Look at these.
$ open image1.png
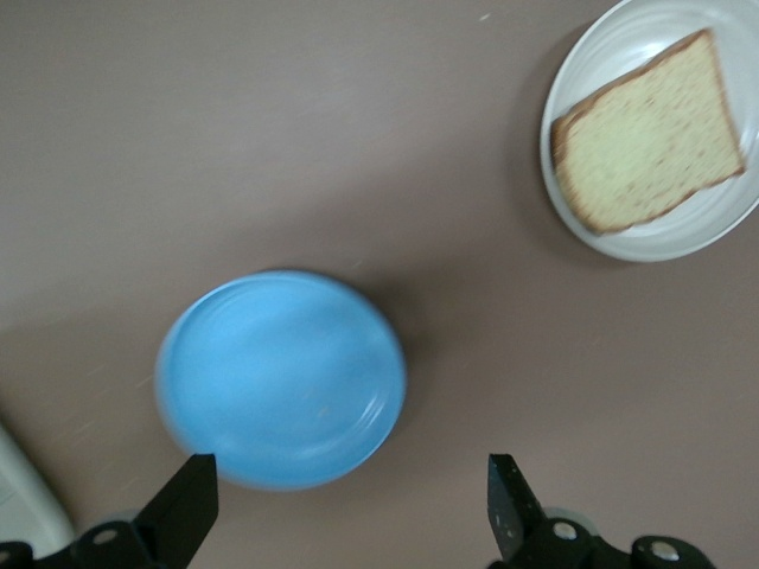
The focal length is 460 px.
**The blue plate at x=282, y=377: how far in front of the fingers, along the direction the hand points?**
~23.2cm.

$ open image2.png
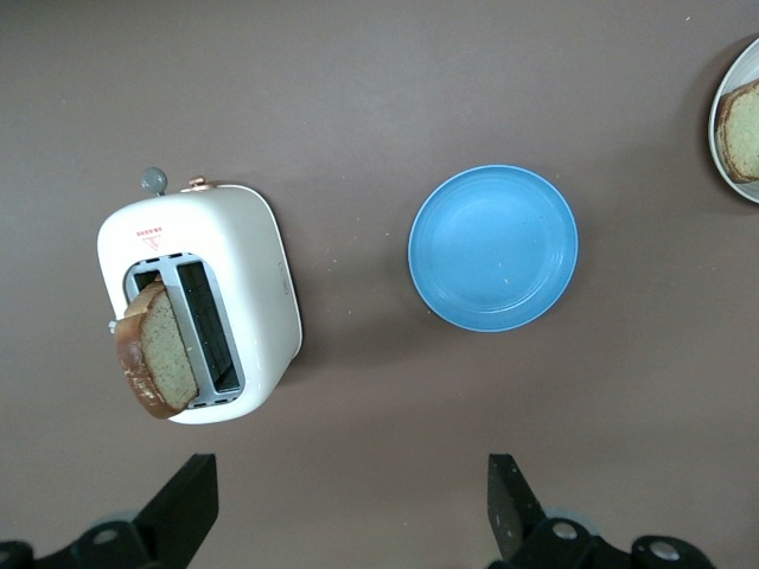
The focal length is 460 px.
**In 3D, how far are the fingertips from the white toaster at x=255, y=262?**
~32.2cm.

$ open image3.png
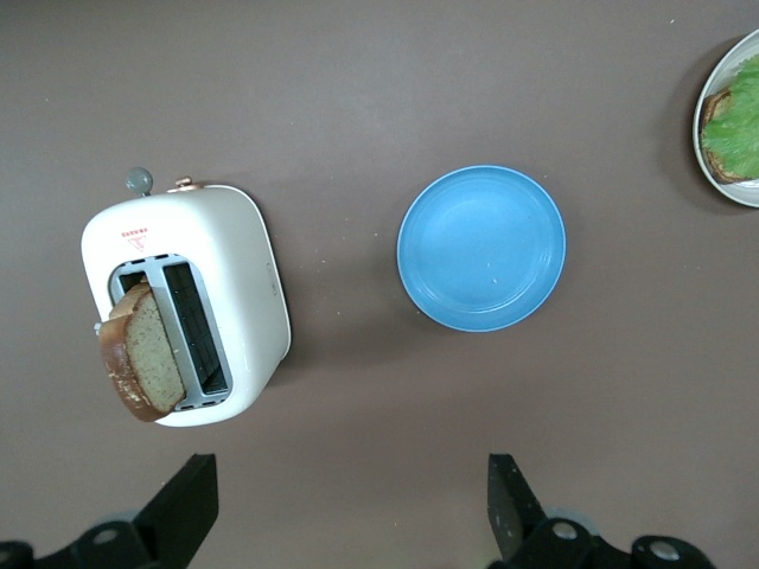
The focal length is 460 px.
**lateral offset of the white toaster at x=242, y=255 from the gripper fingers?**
12.8cm left.

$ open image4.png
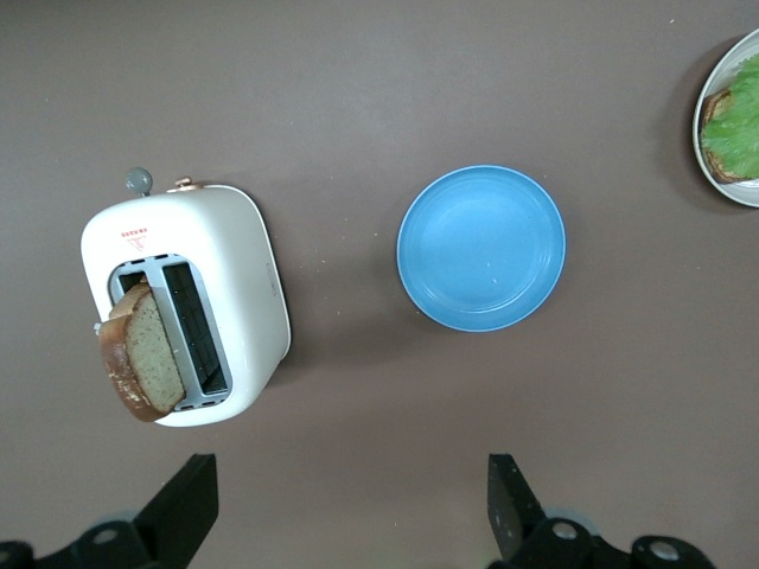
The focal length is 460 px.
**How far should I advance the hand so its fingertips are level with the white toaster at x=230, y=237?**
~27.9cm.

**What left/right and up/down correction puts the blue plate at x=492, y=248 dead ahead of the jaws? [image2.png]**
14.1cm right, then 7.7cm up.

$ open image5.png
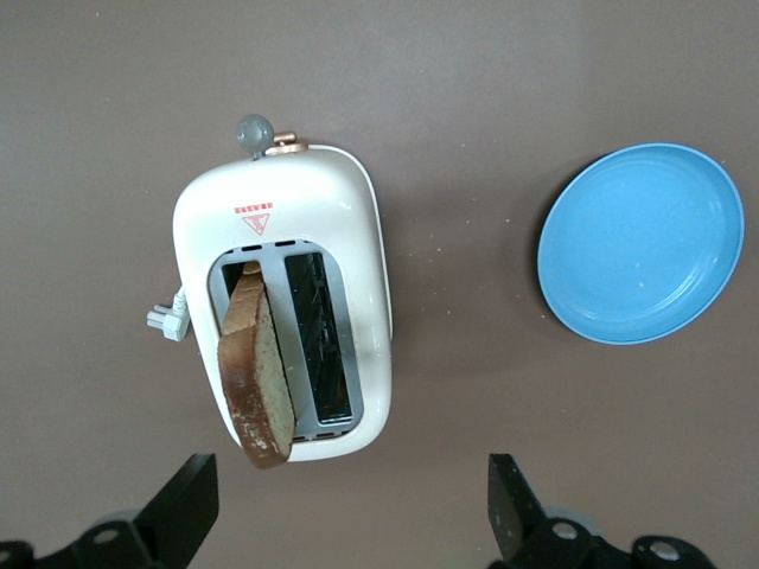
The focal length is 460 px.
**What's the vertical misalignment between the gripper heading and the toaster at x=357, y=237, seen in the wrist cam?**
8.4cm up.

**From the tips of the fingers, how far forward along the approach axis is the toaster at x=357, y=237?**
~13.9cm.

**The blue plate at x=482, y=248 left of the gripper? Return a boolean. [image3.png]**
False

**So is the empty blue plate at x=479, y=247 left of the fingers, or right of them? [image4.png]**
Right.

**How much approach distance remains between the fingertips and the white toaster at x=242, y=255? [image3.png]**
~29.2cm.

